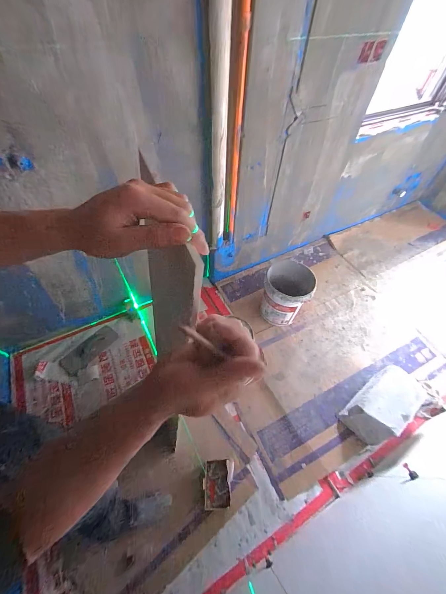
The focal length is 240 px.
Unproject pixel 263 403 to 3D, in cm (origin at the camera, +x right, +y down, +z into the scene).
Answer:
(24.2, 63.6, 145.2)

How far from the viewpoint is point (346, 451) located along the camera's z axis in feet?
4.176

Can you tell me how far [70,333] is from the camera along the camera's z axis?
5.564ft

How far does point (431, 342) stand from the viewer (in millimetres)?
1779

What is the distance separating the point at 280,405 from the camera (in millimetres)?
1430

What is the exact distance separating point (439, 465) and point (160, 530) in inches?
54.20

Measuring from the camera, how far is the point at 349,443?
130.0cm

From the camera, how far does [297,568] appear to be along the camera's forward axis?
92.8 centimetres

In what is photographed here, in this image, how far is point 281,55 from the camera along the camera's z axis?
3.239ft

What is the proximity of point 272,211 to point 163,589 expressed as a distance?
6.875 ft

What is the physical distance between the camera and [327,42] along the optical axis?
107.0 centimetres

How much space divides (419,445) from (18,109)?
2.356 m

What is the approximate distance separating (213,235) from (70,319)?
113.6 centimetres

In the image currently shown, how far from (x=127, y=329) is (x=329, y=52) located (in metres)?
1.898

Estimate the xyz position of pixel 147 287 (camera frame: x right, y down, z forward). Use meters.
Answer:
(-0.574, -0.074, 1.835)

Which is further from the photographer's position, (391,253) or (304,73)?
(391,253)

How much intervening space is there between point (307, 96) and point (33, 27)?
1.109 m

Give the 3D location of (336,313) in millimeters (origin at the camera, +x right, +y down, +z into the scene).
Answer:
(861, 124, 1844)

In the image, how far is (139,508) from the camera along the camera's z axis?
3.652ft

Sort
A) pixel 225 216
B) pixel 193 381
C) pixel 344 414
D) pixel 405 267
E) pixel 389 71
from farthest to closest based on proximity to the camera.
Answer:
pixel 405 267, pixel 389 71, pixel 225 216, pixel 344 414, pixel 193 381

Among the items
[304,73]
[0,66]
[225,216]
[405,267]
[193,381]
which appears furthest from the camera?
[405,267]

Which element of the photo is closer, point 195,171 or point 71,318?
point 195,171
